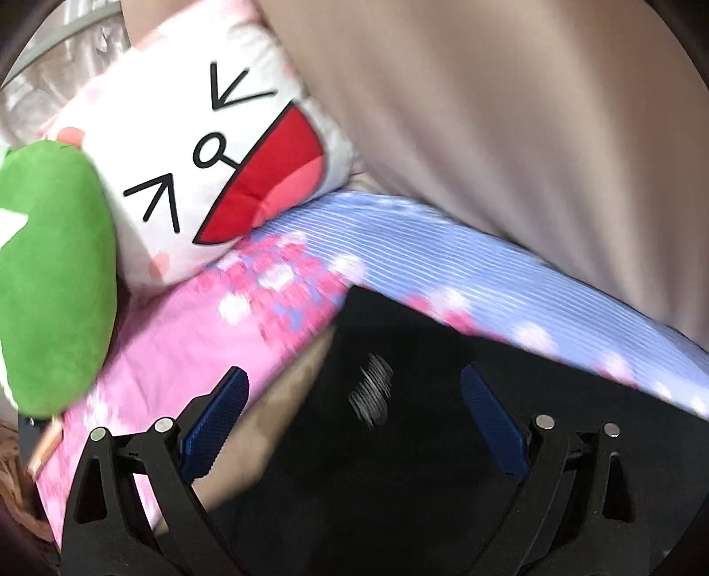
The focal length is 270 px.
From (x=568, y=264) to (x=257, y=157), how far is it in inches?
13.06

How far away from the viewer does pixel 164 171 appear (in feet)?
0.645

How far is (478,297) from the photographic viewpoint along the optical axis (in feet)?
0.788

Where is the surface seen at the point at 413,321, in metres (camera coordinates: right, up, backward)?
(0.050, -0.028, -0.223)

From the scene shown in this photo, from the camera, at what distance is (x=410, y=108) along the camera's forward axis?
196mm

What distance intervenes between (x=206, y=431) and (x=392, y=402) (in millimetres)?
139

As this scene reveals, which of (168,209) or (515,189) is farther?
(168,209)

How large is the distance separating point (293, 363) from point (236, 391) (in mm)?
119

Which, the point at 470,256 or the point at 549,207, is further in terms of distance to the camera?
the point at 470,256

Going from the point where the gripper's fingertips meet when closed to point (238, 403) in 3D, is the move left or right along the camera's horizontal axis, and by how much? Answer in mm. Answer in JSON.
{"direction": "left", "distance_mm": 47}

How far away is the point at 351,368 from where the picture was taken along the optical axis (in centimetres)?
20.3

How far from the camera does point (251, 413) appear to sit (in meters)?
0.187

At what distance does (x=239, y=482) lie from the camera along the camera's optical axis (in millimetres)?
149

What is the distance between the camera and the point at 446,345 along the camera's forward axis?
203mm

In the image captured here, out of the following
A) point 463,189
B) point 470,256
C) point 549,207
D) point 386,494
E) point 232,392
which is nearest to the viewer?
point 232,392

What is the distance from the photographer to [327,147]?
0.279m

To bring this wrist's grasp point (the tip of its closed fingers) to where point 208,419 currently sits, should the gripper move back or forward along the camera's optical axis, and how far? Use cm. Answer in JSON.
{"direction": "back", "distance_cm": 5.8}

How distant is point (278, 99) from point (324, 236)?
16.7 centimetres

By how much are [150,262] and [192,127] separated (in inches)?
6.01

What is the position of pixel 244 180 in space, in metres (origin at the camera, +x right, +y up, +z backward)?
(-0.110, 0.109, -0.247)

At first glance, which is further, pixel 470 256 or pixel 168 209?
pixel 470 256

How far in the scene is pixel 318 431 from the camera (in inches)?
6.87

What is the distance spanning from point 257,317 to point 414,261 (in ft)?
0.548

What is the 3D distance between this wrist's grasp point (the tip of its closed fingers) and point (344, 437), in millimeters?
80

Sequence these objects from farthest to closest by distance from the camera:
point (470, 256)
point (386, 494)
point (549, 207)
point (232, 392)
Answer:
point (470, 256), point (549, 207), point (386, 494), point (232, 392)

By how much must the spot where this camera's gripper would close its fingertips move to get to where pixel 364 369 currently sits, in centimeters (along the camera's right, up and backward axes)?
(0.9, -2.7, -7.0)

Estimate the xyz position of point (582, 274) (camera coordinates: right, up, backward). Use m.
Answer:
(0.234, 0.013, -0.205)
